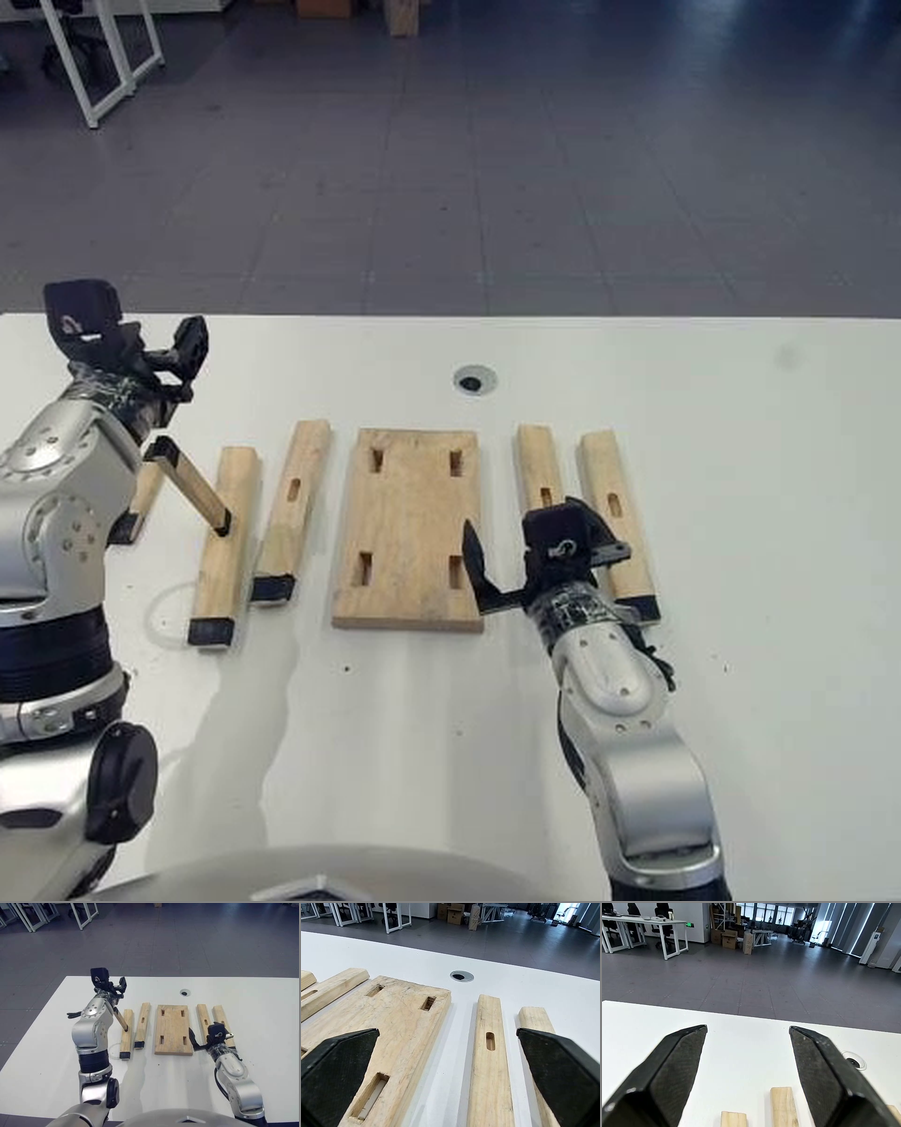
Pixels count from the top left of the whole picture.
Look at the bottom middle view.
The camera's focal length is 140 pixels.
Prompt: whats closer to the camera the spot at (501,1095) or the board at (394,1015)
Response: spot at (501,1095)

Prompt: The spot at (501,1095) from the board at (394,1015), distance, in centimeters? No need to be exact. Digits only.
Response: 15

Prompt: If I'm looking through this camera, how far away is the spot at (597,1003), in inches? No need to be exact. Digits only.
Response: 12

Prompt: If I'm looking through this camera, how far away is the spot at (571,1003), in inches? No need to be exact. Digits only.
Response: 12

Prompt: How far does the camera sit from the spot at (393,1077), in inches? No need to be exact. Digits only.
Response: 5

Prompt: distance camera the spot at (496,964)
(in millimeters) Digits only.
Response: 423

